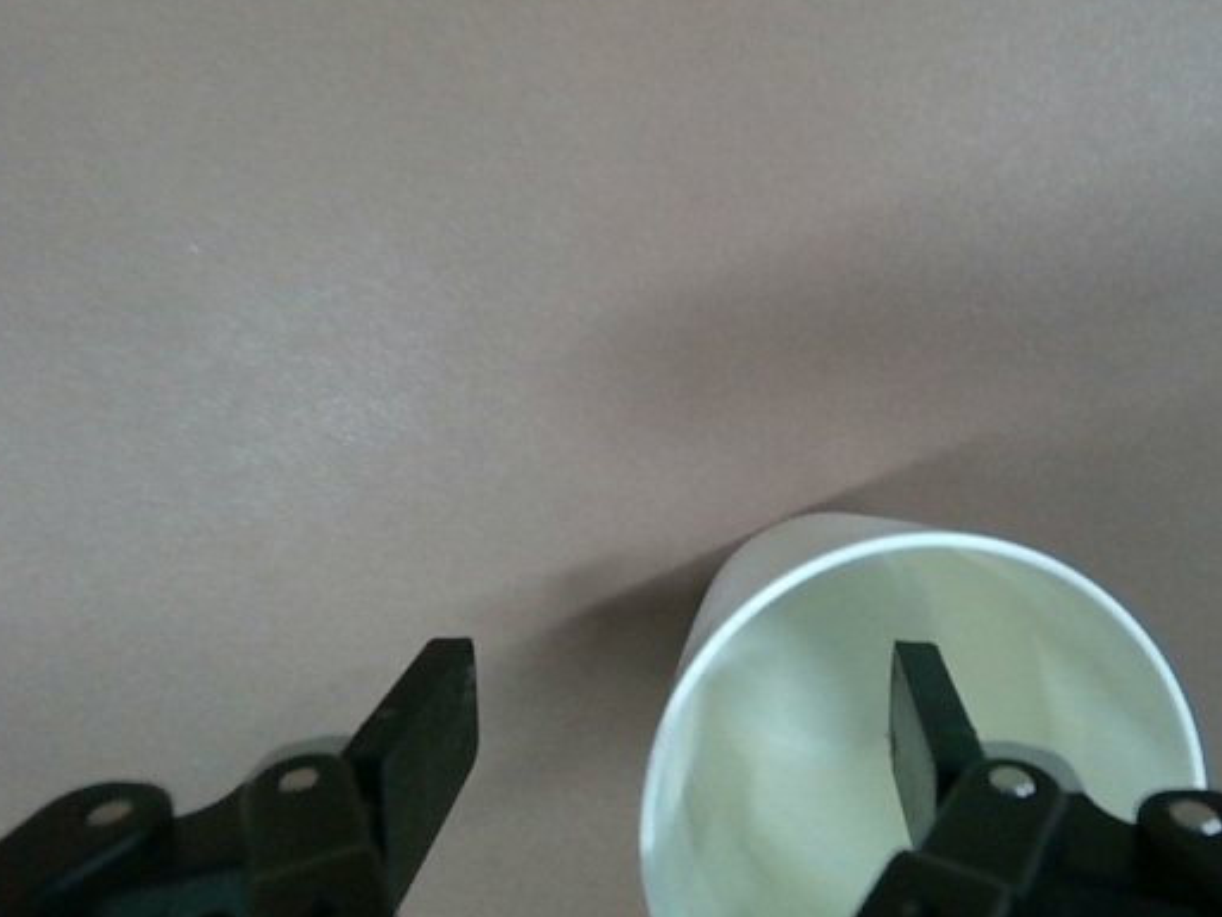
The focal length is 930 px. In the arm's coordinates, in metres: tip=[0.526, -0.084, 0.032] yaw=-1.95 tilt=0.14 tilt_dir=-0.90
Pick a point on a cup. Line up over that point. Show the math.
Cup: pixel (803, 758)
Going straight down, the gripper lands at: (680, 709)
Offset right in the image ≈ 0.027 m
Offset up in the image ≈ -0.025 m
Image right, in the arm's axes = (cos(yaw), sin(yaw)) = (cos(-1.95), sin(-1.95)) = (-0.370, -0.929)
Image up, in the arm's axes = (-sin(yaw), cos(yaw)) = (0.929, -0.370)
Move = offset right × image right + offset up × image up = 0.027 × (-0.370, -0.929) + (-0.025) × (0.929, -0.370) = (-0.033, -0.016) m
Target = tip + move = (0.526, -0.084) + (-0.033, -0.016) = (0.493, -0.100) m
Distance to move = √((-0.033)² + (-0.016)²) = 0.037 m
Lined up before the move (within 0.02 m)? 0.037 ≥ 0.02, so no
